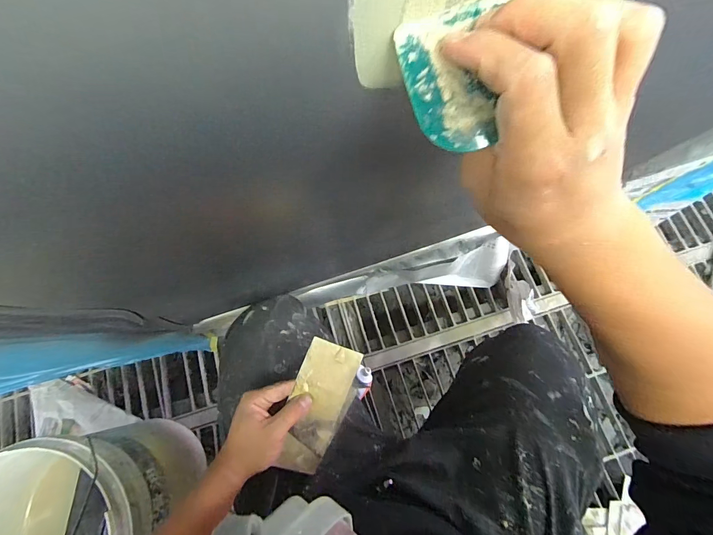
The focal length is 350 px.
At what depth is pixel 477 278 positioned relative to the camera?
932mm

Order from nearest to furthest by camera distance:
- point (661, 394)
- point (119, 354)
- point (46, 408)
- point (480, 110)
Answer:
1. point (480, 110)
2. point (661, 394)
3. point (119, 354)
4. point (46, 408)

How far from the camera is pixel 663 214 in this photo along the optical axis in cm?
94.5

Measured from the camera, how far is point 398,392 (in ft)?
3.614

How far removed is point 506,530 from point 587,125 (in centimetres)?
51.5

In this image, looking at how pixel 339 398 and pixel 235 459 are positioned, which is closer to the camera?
pixel 235 459

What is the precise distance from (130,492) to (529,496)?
0.575 m

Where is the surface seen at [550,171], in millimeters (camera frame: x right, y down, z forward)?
(88, -44, 161)

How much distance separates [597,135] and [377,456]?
503mm

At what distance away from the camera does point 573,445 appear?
1.634 feet

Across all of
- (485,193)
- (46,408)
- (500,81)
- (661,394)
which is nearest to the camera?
(500,81)

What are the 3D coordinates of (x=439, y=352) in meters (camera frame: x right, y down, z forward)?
(0.209, 0.217, 0.907)

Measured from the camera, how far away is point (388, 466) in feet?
1.696

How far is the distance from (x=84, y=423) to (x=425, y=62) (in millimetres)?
1056

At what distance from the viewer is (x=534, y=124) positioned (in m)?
0.153

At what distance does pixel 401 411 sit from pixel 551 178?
1.047 m

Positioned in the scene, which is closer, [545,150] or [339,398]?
[545,150]

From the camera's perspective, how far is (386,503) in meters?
0.495

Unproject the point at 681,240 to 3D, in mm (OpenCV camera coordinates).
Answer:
(874, -73, 979)

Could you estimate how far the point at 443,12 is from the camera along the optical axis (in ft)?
0.558

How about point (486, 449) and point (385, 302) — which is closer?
point (486, 449)

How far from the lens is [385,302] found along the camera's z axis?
0.936 meters

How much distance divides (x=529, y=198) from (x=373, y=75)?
103mm
